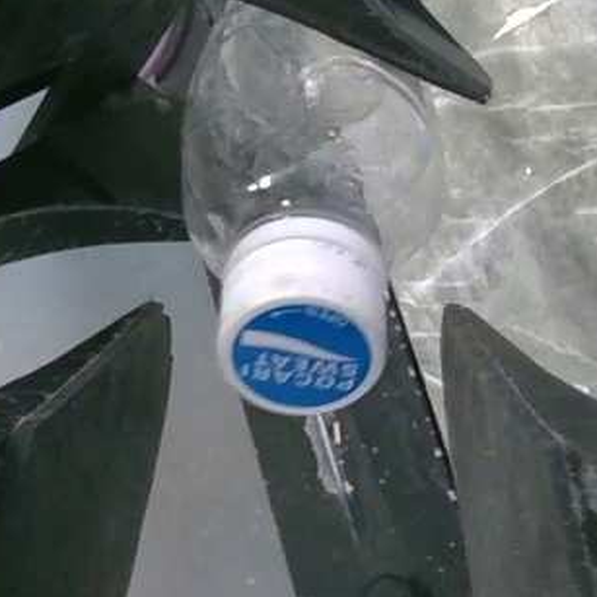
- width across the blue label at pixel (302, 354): 0.02m
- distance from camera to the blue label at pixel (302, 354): 0.13m
